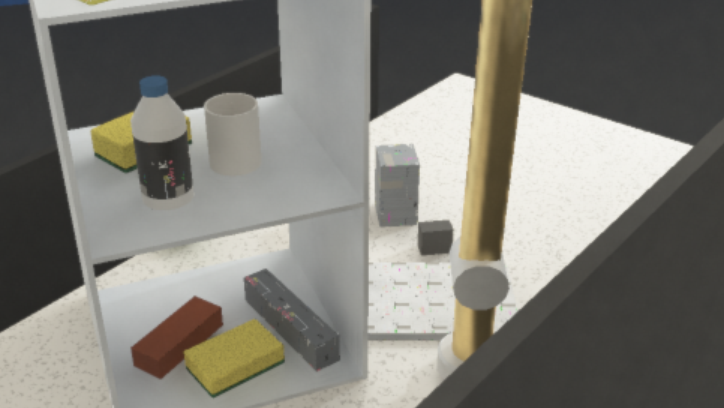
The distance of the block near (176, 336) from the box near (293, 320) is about 0.5 ft.
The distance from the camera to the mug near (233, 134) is 3.6 ft.
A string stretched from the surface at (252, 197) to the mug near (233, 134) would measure 0.3 ft.
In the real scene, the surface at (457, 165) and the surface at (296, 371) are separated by 2.1 ft, point to point.
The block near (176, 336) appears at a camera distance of 4.1 ft.
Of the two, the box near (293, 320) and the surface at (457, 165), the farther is the surface at (457, 165).
